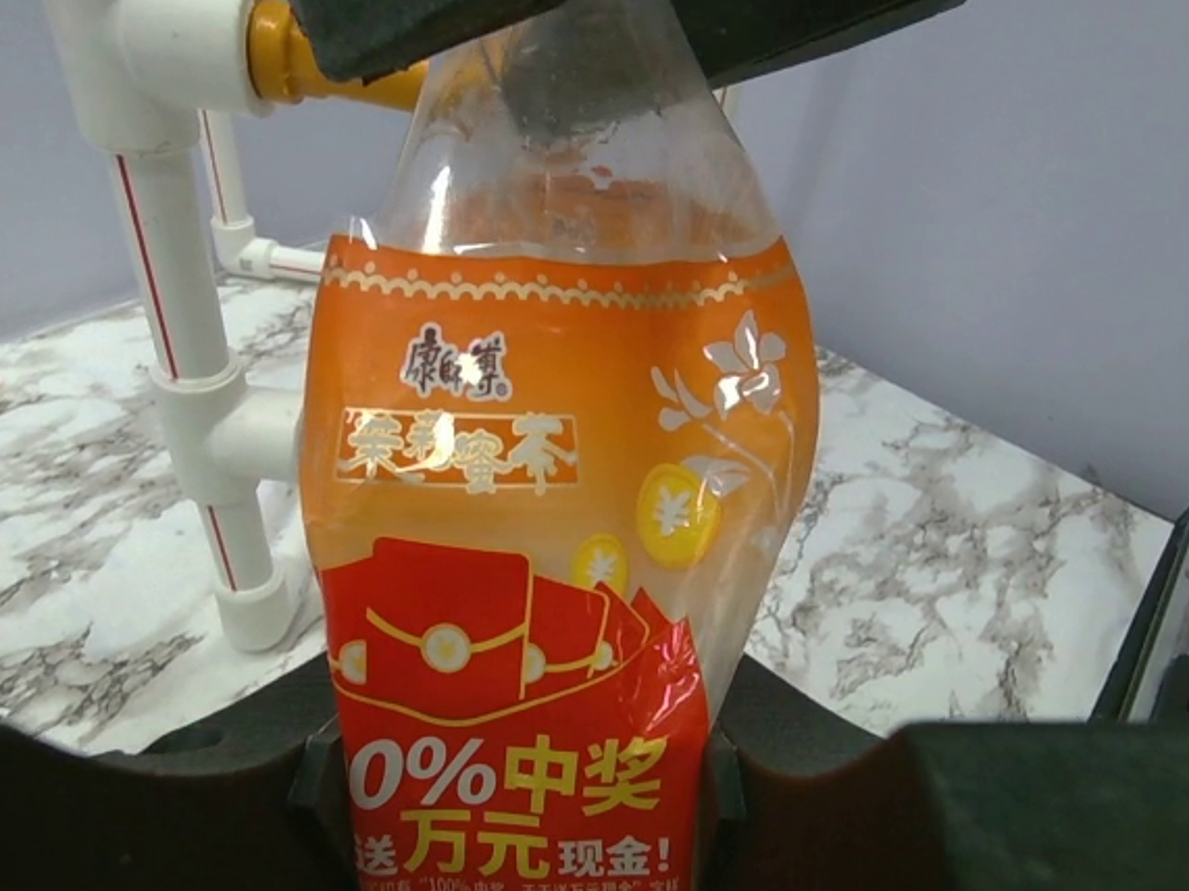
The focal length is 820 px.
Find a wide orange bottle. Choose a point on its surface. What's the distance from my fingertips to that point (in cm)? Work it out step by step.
Where the fingertips would meet: pixel (548, 590), depth ≈ 14.9 cm
Wide orange bottle: pixel (563, 388), depth ≈ 7.6 cm
Forward = object depth - fingertip depth = 7.6 - 14.9 = -7.3 cm
Right of the fingertips ≈ 0.5 cm
Down from the fingertips ≈ -2.8 cm
Straight-line distance = sqrt(forward^2 + right^2 + down^2) = sqrt((-7.3)^2 + 0.5^2 + (-2.8)^2) = 7.8 cm
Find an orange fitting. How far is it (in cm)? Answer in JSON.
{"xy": [284, 71], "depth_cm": 22.7}
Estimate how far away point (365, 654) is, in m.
0.07
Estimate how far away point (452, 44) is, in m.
0.09
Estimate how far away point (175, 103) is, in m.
0.23
